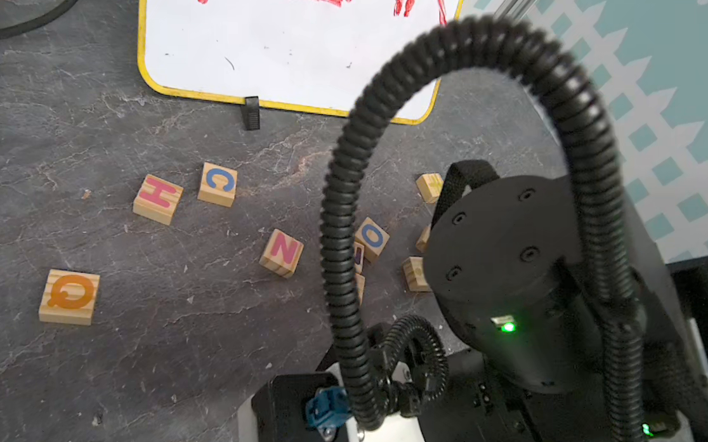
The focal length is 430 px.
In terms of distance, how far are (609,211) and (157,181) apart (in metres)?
0.32

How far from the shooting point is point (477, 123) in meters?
0.67

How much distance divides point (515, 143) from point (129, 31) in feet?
1.83

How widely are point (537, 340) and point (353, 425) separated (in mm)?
80

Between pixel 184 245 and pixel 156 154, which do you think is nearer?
pixel 184 245

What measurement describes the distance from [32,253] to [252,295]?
159mm

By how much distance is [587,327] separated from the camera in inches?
5.38

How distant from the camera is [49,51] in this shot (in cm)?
35.7

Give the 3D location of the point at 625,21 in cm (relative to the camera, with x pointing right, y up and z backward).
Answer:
(42.4, 29.5, -72.7)

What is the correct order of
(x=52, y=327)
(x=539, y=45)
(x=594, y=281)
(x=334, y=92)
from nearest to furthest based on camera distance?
(x=539, y=45)
(x=594, y=281)
(x=52, y=327)
(x=334, y=92)

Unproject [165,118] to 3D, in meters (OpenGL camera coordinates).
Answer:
(-0.177, 0.089, -0.385)

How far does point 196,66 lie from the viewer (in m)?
0.37

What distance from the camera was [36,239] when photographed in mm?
279

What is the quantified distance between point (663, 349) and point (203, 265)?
0.29m

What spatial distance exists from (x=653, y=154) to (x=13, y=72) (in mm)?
826

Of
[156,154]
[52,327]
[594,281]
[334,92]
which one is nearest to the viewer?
[594,281]

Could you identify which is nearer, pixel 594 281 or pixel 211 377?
pixel 594 281

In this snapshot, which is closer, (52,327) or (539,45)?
(539,45)

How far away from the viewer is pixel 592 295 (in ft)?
0.38

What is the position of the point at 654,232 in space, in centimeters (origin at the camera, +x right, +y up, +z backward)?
(45.7, -1.8, -70.4)

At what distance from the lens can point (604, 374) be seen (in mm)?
128

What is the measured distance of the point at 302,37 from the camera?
42.2 centimetres

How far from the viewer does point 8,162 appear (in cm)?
29.5
